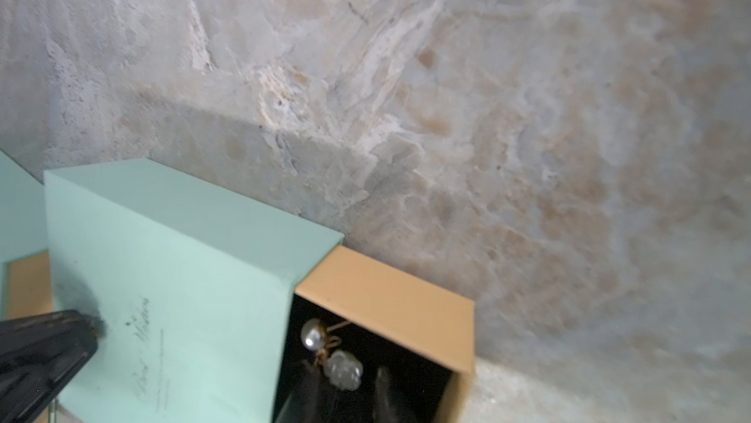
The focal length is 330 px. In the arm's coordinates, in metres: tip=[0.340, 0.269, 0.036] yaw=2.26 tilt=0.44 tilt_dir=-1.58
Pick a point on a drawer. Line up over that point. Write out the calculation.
Drawer: pixel (389, 297)
Where the gripper would land: (352, 386)
Error right in the image ≈ 0.009 m
Error up in the image ≈ 0.027 m
Image right, in the arm's axes = (cos(yaw), sin(yaw)) = (cos(2.26), sin(2.26)) = (-0.636, 0.772)
Image up, in the arm's axes = (-sin(yaw), cos(yaw)) = (-0.772, -0.636)
Move = error right * image right + error up * image up = 0.009 * (-0.636, 0.772) + 0.027 * (-0.772, -0.636) = (-0.027, -0.010) m
New position = tip + move = (0.340, 0.269) + (-0.027, -0.010) = (0.313, 0.259) m
Length of the move = sqrt((-0.027)^2 + (-0.010)^2) = 0.029 m
Lined up already (within 0.02 m)? 0.029 >= 0.02, so no
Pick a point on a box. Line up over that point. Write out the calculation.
Box: pixel (167, 281)
Where the gripper would land: (352, 386)
Error right in the image ≈ -0.052 m
Error up in the image ≈ 0.028 m
Image right, in the arm's axes = (cos(yaw), sin(yaw)) = (cos(2.26), sin(2.26)) = (-0.636, 0.772)
Image up, in the arm's axes = (-sin(yaw), cos(yaw)) = (-0.772, -0.636)
Move = error right * image right + error up * image up = -0.052 * (-0.636, 0.772) + 0.028 * (-0.772, -0.636) = (0.011, -0.058) m
New position = tip + move = (0.340, 0.269) + (0.011, -0.058) = (0.351, 0.211) m
Length of the move = sqrt(0.011^2 + (-0.058)^2) = 0.059 m
Lined up already (within 0.02 m)? 0.059 >= 0.02, so no
